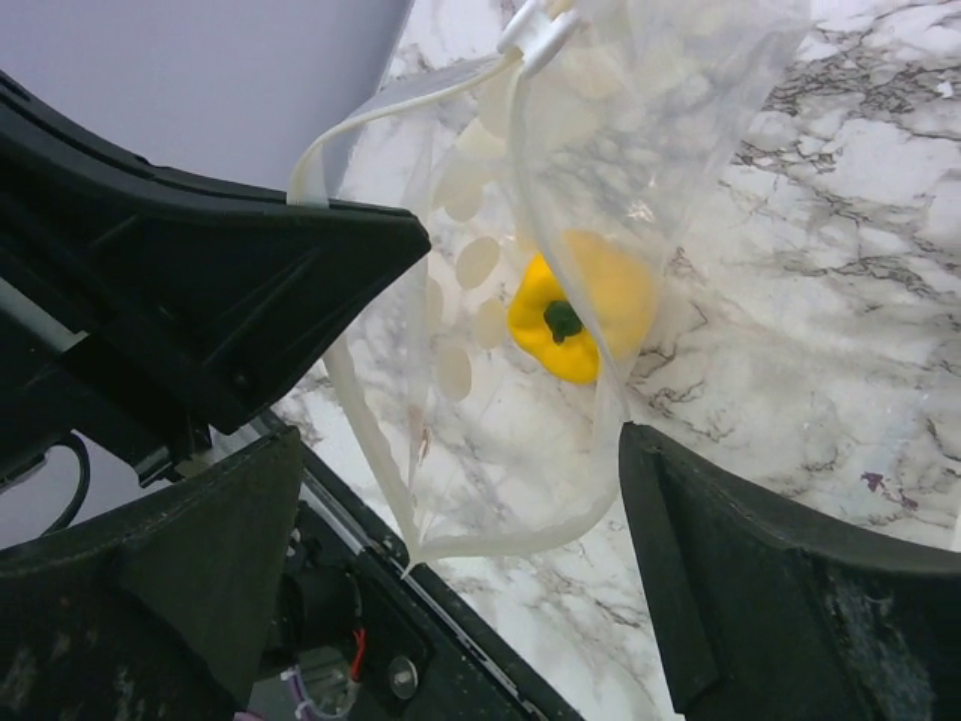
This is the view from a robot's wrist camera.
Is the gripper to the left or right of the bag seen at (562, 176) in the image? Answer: left
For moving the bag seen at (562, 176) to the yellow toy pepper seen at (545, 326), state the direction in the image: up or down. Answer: down
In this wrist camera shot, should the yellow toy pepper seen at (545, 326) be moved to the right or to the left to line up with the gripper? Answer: left
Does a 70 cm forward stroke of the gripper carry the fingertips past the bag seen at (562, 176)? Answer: yes
